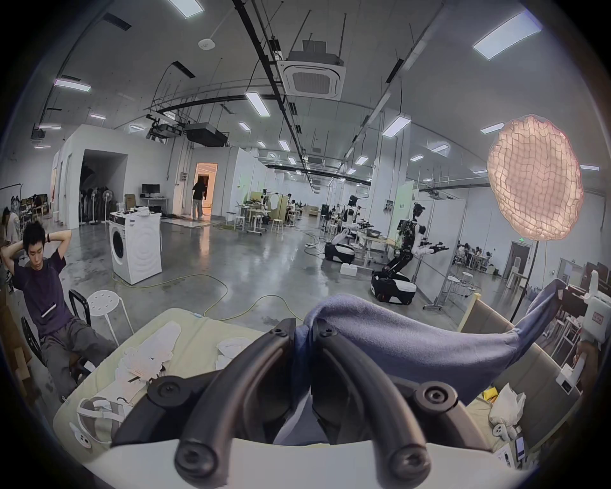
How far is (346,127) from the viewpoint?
5697 millimetres

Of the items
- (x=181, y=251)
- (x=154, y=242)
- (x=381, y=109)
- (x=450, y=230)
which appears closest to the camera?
(x=154, y=242)

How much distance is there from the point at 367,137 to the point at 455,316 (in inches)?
245.34

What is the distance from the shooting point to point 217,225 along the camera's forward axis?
5.48 meters

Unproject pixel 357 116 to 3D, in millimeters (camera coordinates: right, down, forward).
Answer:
(1813, -4528, 5173)

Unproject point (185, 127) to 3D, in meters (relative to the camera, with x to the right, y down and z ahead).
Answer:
(-4.102, -4.013, 4.360)

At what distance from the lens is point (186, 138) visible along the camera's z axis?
5109 mm

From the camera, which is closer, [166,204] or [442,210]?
[442,210]

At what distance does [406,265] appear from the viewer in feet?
11.87

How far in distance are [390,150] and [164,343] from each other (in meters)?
6.69

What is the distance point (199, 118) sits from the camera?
472.3 centimetres

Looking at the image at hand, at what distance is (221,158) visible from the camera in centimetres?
586.8

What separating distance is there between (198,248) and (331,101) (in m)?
5.90

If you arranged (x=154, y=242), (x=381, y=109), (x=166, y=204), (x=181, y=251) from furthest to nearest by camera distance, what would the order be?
(x=166, y=204) → (x=381, y=109) → (x=181, y=251) → (x=154, y=242)

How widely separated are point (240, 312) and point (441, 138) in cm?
805.5

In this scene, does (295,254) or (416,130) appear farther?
(416,130)

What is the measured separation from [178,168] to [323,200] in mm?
5803

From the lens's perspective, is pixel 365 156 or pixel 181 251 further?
pixel 365 156

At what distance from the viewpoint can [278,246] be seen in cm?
448.1

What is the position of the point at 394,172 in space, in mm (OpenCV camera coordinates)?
(2897, -2378, 5146)

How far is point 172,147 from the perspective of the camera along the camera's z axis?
498.9cm

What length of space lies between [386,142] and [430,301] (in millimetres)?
5071

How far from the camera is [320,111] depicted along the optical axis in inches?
210.14
